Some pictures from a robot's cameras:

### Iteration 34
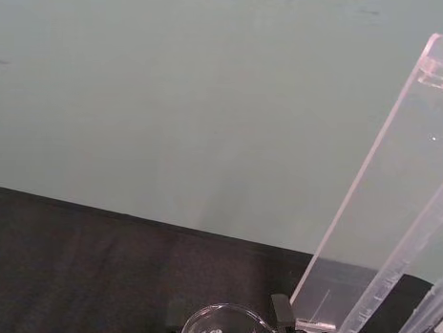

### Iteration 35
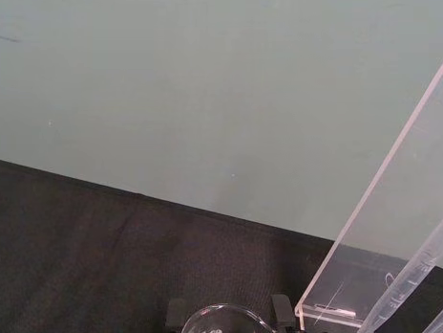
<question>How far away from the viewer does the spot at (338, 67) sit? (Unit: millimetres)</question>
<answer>about 505 millimetres</answer>
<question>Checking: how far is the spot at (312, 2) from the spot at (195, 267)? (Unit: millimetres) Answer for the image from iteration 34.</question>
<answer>about 358 millimetres</answer>
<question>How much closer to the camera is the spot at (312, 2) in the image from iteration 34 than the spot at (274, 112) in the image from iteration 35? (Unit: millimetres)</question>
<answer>92 millimetres</answer>
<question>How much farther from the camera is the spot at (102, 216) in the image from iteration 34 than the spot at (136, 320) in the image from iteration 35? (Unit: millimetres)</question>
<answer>83 millimetres</answer>
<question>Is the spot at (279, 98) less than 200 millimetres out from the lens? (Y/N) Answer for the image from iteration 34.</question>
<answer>N</answer>
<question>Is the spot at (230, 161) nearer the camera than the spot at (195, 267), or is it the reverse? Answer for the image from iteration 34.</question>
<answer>the spot at (195, 267)</answer>
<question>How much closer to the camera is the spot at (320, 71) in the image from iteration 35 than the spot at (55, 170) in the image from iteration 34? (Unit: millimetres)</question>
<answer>131 millimetres</answer>
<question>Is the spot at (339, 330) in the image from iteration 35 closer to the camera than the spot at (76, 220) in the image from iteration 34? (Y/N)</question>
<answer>Y</answer>
